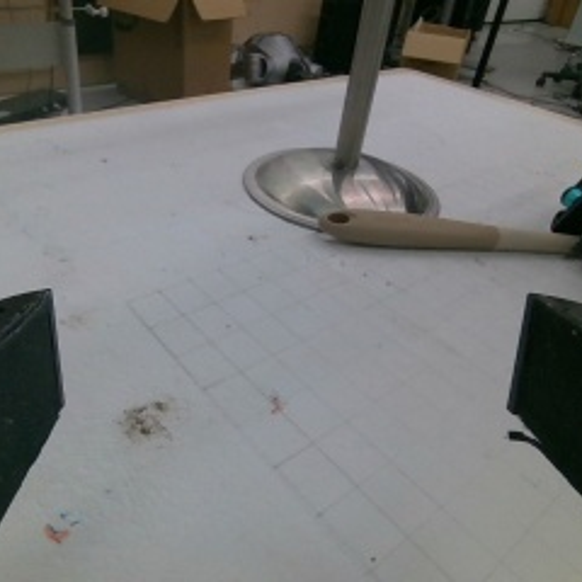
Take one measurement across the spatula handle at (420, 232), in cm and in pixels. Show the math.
Physical span ≈ 17.0 cm
Edges: (320, 223), (572, 246)
Span in the image = √((572 - 320)² + (246 - 223)²) = 253 px
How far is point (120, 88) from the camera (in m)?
2.238
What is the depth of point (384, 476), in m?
0.196
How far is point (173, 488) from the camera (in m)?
0.185
